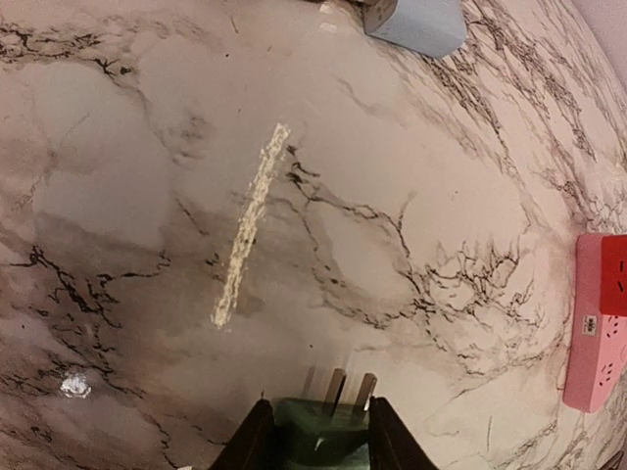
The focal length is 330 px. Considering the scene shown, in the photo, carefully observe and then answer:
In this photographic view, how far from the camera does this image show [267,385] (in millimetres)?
106

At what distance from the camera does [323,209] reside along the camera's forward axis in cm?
11.8

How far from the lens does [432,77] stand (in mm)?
147

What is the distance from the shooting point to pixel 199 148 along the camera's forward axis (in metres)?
0.099

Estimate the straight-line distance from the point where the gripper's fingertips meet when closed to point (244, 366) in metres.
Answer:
0.030

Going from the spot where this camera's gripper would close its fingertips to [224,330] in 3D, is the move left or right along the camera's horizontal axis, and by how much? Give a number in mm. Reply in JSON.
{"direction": "left", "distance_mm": 31}

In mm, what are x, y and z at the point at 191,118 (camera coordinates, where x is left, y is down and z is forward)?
(42, -40, 98)

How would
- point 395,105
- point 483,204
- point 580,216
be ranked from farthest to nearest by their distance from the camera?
1. point 580,216
2. point 483,204
3. point 395,105

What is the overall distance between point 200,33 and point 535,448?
1.118 ft

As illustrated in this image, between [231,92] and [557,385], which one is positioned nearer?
[231,92]

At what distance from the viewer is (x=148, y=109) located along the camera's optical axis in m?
0.092

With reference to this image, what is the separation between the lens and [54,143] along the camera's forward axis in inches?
3.08

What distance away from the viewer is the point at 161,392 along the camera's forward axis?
0.090m

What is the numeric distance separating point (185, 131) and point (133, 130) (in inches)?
0.68

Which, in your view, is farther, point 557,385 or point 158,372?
point 557,385

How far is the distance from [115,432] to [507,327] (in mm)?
195

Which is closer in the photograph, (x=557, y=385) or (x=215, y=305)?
(x=215, y=305)

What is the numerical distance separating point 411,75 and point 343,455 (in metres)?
0.159

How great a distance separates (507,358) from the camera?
0.167m

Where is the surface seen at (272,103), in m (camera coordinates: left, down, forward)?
(0.017, -0.049, 0.111)

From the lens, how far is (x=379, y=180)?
12.9 cm

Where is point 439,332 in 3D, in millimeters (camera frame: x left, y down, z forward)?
(-54, 41, 141)

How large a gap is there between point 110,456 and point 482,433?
18.9cm

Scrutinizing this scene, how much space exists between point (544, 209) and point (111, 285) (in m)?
0.243

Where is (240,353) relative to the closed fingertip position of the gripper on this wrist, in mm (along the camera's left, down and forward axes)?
(27, -16, 10)

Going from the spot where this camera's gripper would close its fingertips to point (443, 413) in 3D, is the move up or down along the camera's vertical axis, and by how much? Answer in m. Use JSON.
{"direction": "down", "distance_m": 0.033}

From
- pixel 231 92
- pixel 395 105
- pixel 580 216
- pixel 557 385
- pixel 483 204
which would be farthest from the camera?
pixel 580 216
